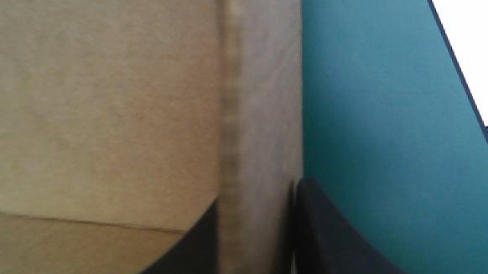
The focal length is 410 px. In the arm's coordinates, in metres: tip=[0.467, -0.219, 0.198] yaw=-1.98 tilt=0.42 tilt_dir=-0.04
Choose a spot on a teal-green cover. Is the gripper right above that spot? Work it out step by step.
Teal-green cover: at (397, 152)
Spot straight below the gripper: (301, 161)
Offset right in the image: about 0.055 m
Offset up in the image: about 0.007 m
Image right, in the arm's axes = (cos(yaw), sin(yaw)) = (cos(-1.98), sin(-1.98)) = (-0.398, -0.917)
Image up, in the arm's axes = (-sin(yaw), cos(yaw)) = (0.917, -0.398)
Move = offset right * image right + offset up * image up = 0.055 * (-0.398, -0.917) + 0.007 * (0.917, -0.398) = (-0.015, -0.053) m
Target = tip + move = (0.467, -0.219) + (-0.015, -0.053) = (0.452, -0.272) m
Length of the move = sqrt((-0.015)^2 + (-0.053)^2) = 0.055 m
Lined up (within 0.02 m)? 0.055 >= 0.02, so no
